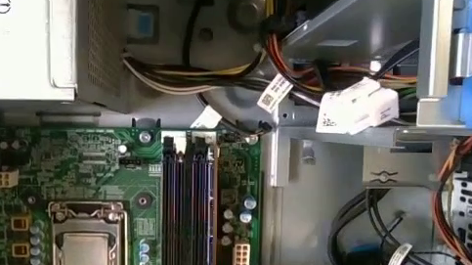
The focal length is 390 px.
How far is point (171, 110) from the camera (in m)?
0.268
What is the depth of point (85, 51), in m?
0.127
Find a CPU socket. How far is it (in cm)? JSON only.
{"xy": [89, 250], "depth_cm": 25.9}
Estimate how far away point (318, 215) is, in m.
0.287
